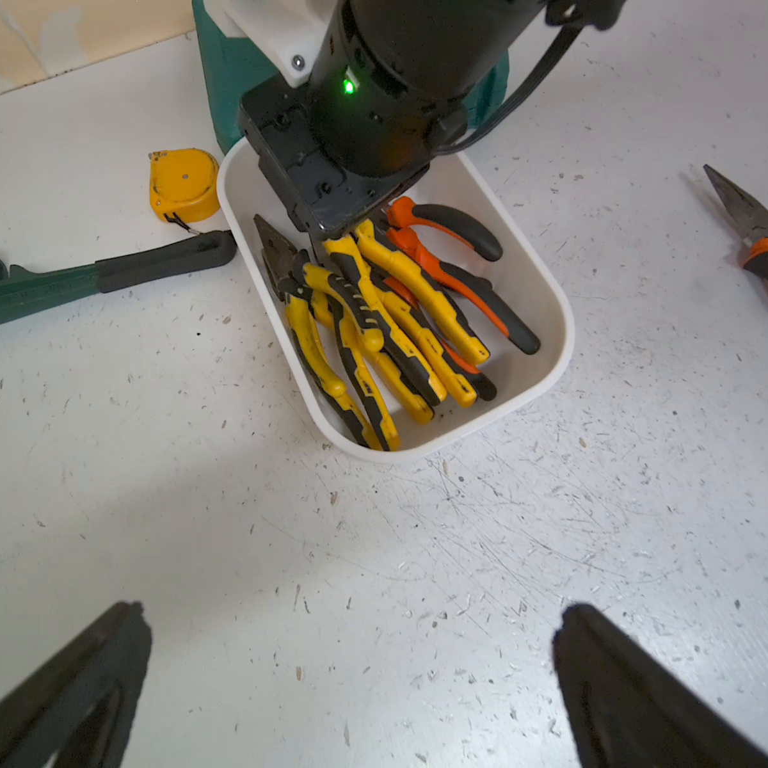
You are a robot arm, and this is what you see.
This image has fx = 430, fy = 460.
### Would the yellow tape measure be on the left or right hand side of a person facing the camera head-on?
right

### The yellow tape measure should sit in the middle of the final image. Adding canvas is not allowed, only trimming: which side, right or left?
right

